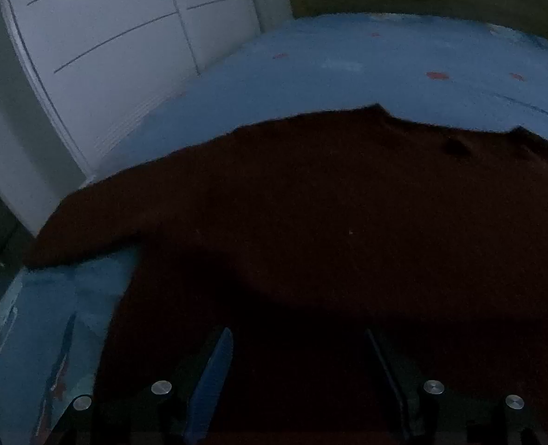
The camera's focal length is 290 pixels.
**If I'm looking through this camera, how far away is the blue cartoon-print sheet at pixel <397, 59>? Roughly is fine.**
Approximately 0.49m.

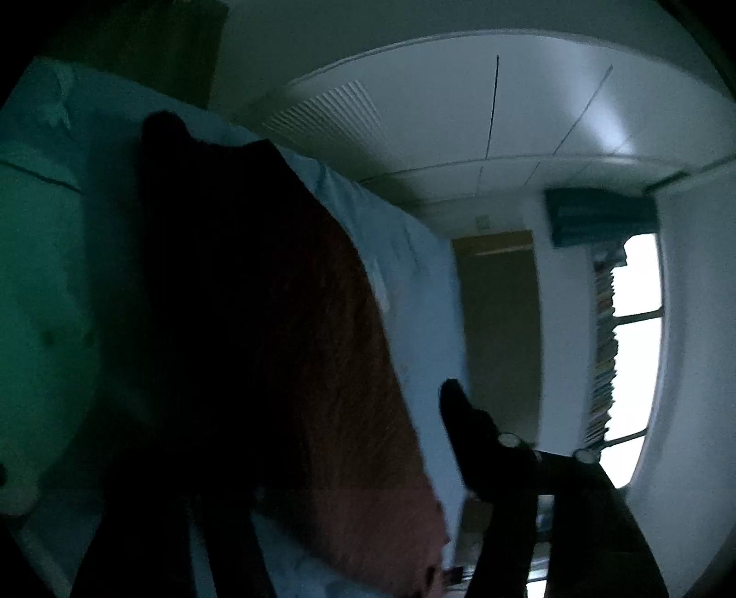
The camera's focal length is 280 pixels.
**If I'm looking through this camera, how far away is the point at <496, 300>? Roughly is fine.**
Approximately 1.55m.

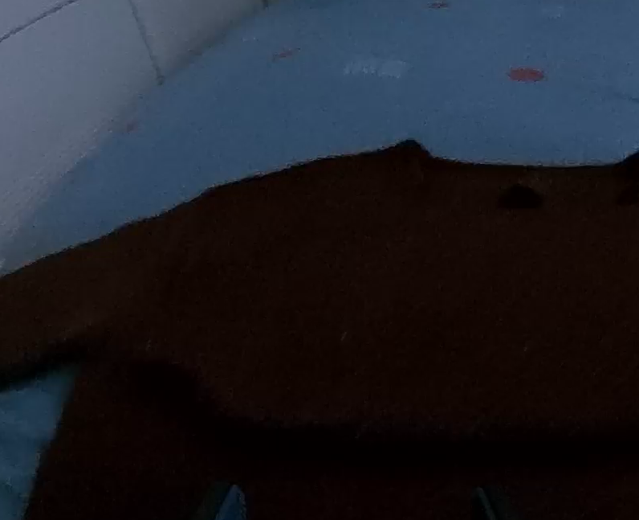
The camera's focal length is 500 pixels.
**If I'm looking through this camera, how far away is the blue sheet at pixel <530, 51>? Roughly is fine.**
Approximately 0.57m.

